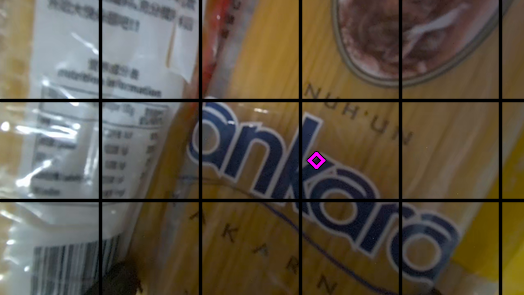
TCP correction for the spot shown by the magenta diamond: right: 1.5 centimeters, up: 4.6 centimeters
